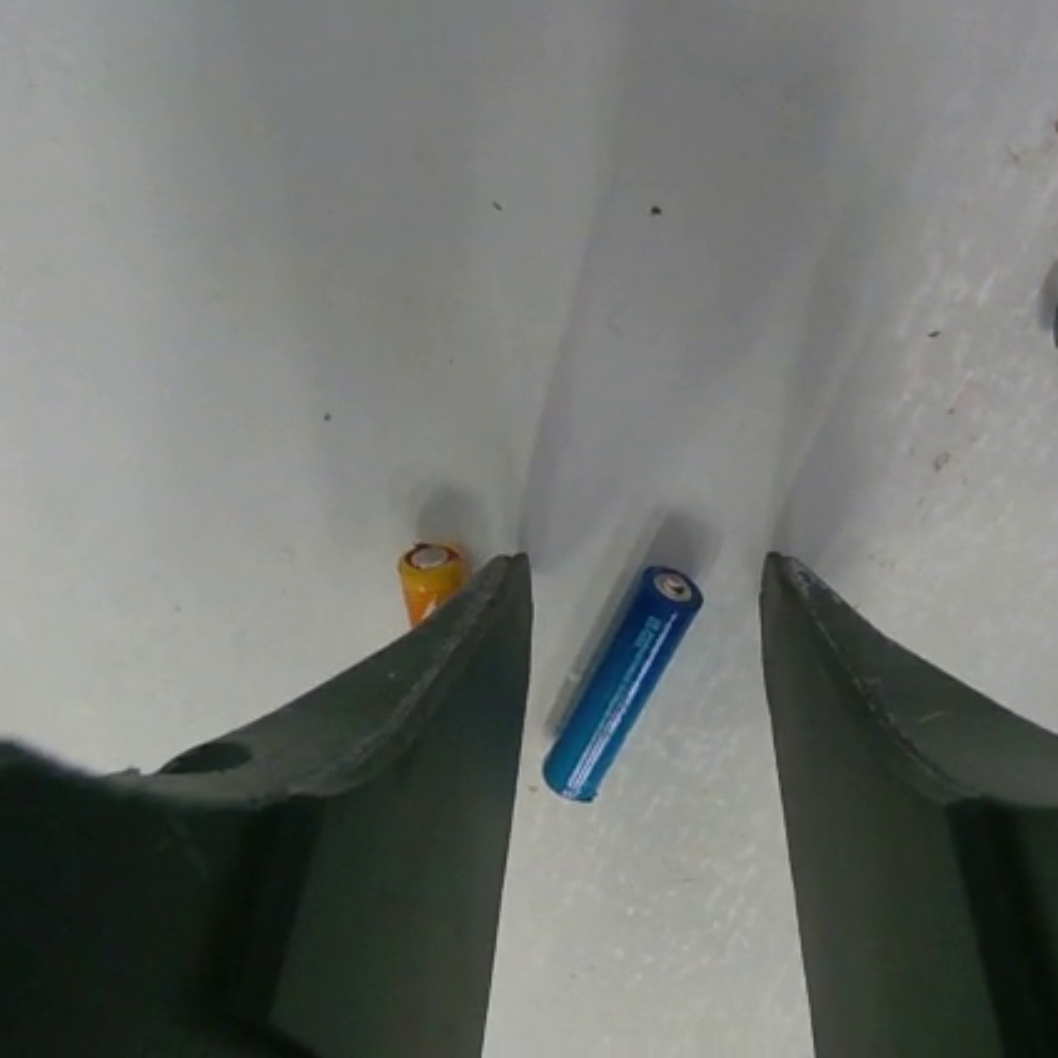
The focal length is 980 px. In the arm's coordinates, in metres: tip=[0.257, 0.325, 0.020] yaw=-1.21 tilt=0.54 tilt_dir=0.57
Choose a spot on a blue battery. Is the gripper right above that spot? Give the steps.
Blue battery: pixel (645, 640)
Going straight down, the gripper lands at: (644, 575)
Gap right in the image ≈ 0.000 m
Gap up in the image ≈ -0.009 m
Image right, in the arm's axes = (cos(yaw), sin(yaw)) = (cos(-1.21), sin(-1.21)) = (0.353, -0.936)
Image up, in the arm's axes = (-sin(yaw), cos(yaw)) = (0.936, 0.353)
Move = gap right · image right + gap up · image up = 0.000 · (0.353, -0.936) + (-0.009) · (0.936, 0.353) = (-0.008, -0.003) m
New position = tip + move = (0.257, 0.325) + (-0.008, -0.003) = (0.249, 0.322) m
Length of the move = √((-0.008)² + (-0.003)²) = 0.009 m
Lined up (within 0.02 m)? 0.009 < 0.02, so yes
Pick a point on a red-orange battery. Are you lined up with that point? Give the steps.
Red-orange battery: pixel (432, 570)
Going straight down, the gripper lands at: (644, 575)
Gap right in the image ≈ -0.032 m
Gap up in the image ≈ 0.003 m
Image right, in the arm's axes = (cos(yaw), sin(yaw)) = (cos(-1.21), sin(-1.21)) = (0.353, -0.936)
Image up, in the arm's axes = (-sin(yaw), cos(yaw)) = (0.936, 0.353)
Move = gap right · image right + gap up · image up = -0.032 · (0.353, -0.936) + 0.003 · (0.936, 0.353) = (-0.008, 0.031) m
New position = tip + move = (0.257, 0.325) + (-0.008, 0.031) = (0.249, 0.356) m
Length of the move = √((-0.008)² + 0.031²) = 0.032 m
Lined up (within 0.02 m)? 0.032 ≥ 0.02, so no
